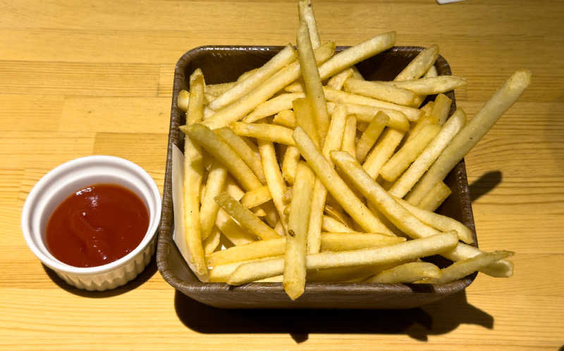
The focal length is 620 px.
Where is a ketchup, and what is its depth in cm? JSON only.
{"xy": [96, 225], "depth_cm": 32.9}
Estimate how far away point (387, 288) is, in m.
0.282
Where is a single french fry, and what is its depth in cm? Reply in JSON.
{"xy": [350, 258], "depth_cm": 27.8}
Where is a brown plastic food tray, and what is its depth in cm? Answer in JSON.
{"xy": [314, 291], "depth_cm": 28.3}
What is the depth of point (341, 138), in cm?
31.4
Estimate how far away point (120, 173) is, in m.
0.346
